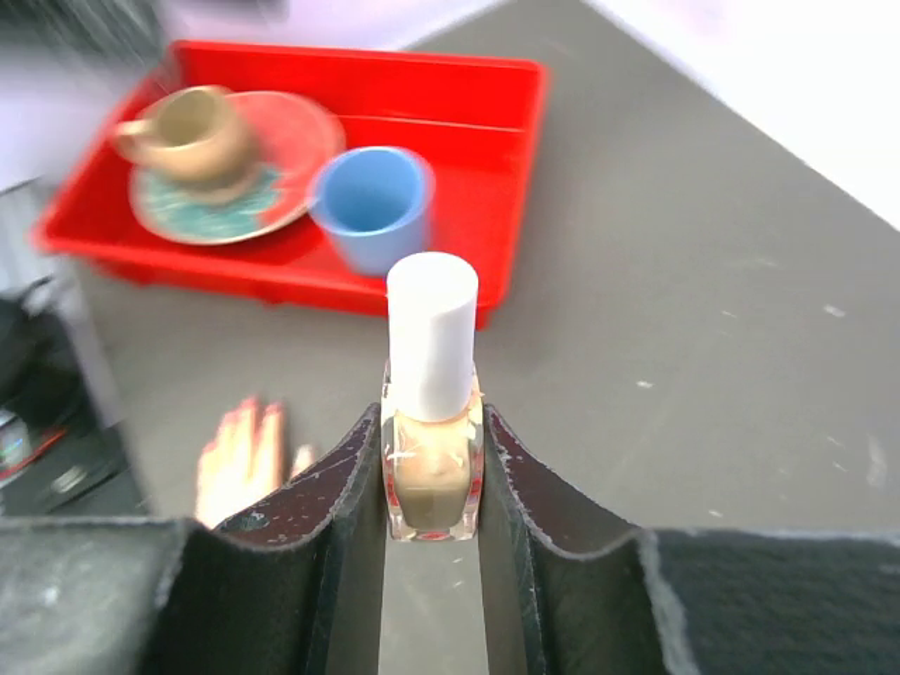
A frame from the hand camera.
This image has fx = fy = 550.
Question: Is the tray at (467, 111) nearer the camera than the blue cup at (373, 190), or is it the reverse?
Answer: the blue cup

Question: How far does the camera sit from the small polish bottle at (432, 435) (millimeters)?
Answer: 107 mm

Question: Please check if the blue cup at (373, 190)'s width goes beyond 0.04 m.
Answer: yes

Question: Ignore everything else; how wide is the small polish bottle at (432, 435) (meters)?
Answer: 0.020 m

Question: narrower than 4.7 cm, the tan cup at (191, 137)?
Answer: no

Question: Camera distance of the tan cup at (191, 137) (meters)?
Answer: 0.548 m

